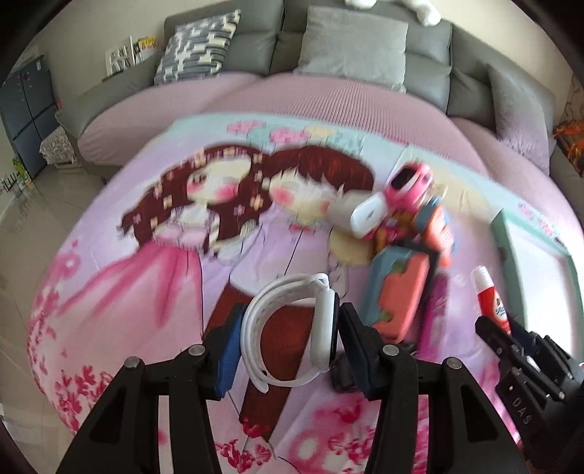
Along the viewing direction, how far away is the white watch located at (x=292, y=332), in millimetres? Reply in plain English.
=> Close to 167mm.
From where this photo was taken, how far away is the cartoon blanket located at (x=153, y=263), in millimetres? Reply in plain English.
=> Depth: 192mm.
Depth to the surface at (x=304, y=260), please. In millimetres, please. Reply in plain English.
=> The surface at (x=304, y=260) sits about 204mm away.
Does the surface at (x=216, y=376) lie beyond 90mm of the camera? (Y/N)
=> N
